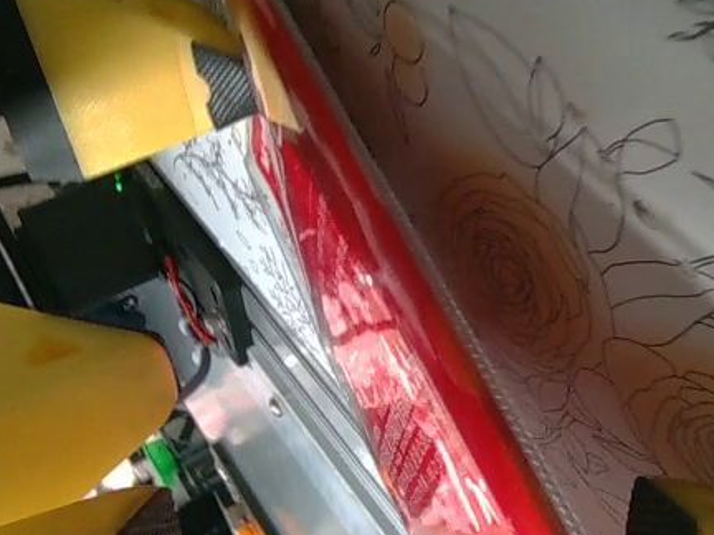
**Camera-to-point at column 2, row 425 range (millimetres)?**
77

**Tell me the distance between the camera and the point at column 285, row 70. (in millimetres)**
118

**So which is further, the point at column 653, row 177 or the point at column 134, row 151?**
point at column 134, row 151

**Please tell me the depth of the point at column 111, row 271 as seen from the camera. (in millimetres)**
335

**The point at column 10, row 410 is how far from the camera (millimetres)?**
78

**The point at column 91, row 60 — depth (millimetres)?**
163

